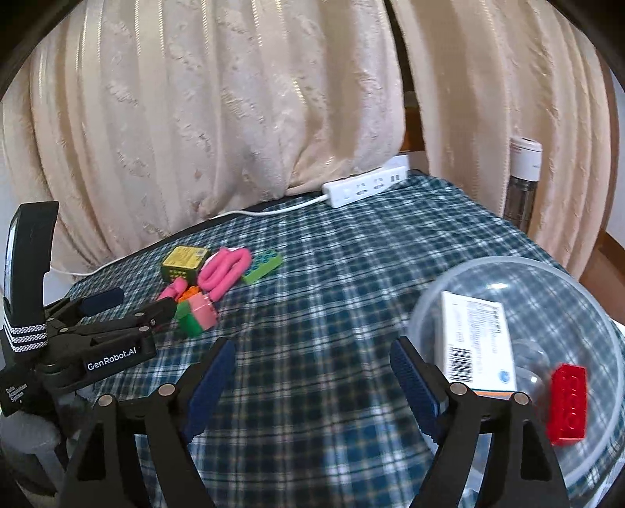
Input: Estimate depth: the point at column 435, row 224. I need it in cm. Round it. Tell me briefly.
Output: 32 cm, roughly.
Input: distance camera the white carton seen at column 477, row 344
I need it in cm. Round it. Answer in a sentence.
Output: The white carton seen at column 477, row 344 sits about 14 cm away.
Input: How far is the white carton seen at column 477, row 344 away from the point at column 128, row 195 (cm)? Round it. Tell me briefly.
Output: 69 cm
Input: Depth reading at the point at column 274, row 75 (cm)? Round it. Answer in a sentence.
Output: The depth is 33 cm.
